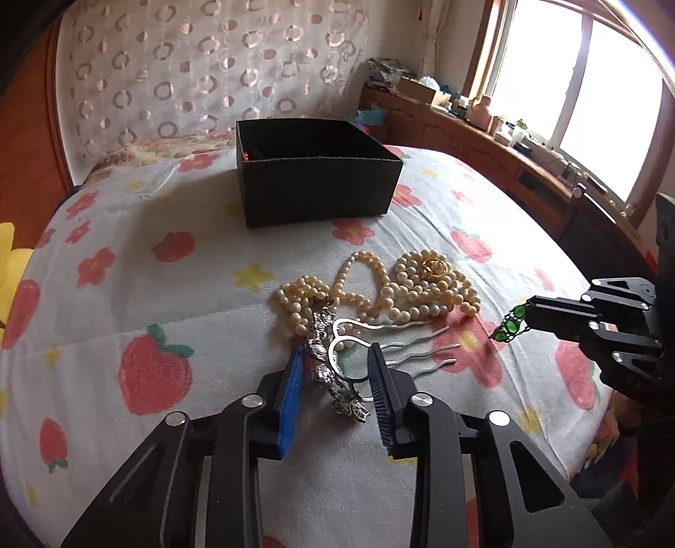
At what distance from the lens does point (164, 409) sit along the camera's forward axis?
0.319ft

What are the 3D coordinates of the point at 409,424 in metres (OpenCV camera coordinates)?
(0.022, 0.042, 0.069)

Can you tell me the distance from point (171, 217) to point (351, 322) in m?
0.18

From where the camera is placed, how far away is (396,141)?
1664mm

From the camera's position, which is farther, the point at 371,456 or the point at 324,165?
the point at 324,165

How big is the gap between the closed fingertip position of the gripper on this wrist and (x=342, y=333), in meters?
0.02

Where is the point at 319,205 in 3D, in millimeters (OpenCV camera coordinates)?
(-14, -64, 198)

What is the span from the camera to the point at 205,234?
0.593ft

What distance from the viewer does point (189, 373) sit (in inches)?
4.47

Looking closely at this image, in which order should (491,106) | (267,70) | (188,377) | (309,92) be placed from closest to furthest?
1. (188,377)
2. (491,106)
3. (267,70)
4. (309,92)

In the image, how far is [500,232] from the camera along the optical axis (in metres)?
0.27

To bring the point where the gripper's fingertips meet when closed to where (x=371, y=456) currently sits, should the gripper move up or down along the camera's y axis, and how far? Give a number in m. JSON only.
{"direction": "down", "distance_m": 0.046}

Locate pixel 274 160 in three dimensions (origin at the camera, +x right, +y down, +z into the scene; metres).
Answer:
(-0.041, -0.083, 0.154)

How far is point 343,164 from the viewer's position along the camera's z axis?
17.5 centimetres

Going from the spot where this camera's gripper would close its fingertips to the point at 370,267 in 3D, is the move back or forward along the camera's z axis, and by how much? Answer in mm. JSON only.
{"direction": "forward", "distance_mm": 54}

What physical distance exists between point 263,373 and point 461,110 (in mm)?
2021

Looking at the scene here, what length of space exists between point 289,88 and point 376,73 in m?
0.73

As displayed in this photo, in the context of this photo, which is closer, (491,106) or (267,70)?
(491,106)

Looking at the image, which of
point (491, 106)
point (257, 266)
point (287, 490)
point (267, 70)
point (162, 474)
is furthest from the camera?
point (267, 70)

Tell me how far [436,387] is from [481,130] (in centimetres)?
176.2

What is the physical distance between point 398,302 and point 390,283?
0.01m

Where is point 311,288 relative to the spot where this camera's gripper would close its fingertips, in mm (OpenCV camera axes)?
(-14, -33, 18)

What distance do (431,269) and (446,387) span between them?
86 millimetres

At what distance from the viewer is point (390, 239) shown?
8.33 inches

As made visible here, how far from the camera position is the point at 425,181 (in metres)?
0.31

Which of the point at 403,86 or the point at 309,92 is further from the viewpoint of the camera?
the point at 309,92

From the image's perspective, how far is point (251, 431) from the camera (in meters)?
0.07
